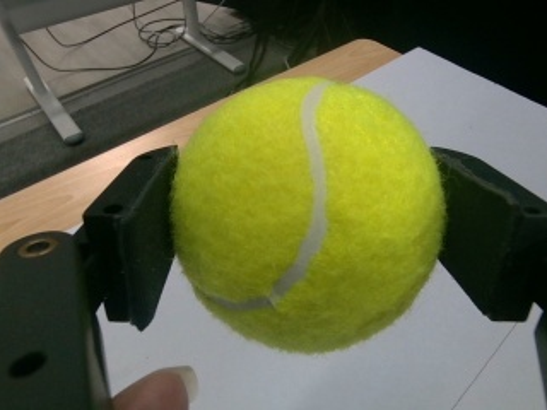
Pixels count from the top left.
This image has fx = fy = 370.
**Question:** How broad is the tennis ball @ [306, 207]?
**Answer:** 6.8 centimeters

